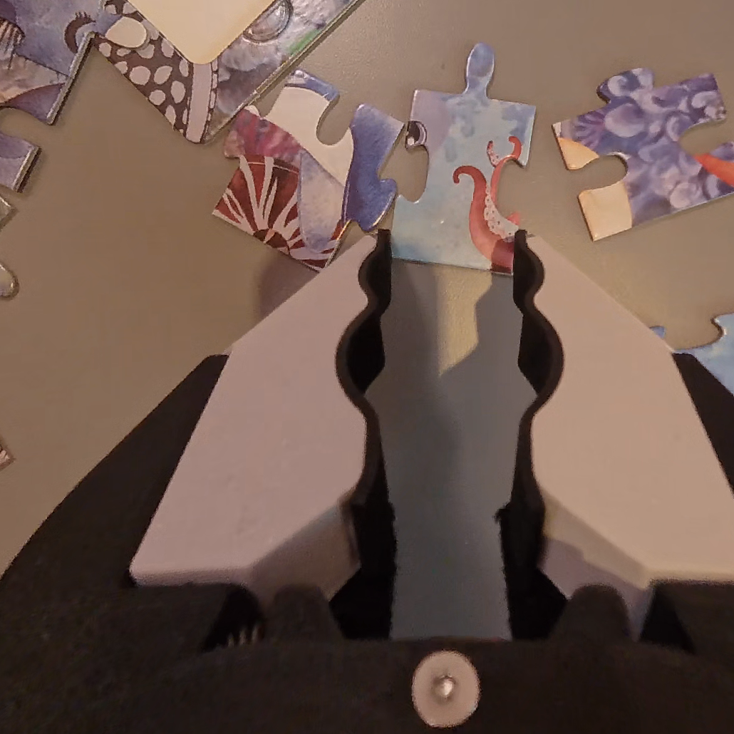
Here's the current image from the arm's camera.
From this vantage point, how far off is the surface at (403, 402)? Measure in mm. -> 155
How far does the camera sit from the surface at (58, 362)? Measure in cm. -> 16.8
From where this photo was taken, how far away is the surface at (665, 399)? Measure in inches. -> 3.2
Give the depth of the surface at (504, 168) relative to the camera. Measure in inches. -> 5.8
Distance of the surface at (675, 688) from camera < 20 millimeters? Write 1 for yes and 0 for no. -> 0
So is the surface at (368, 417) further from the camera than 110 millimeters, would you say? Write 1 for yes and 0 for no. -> 0
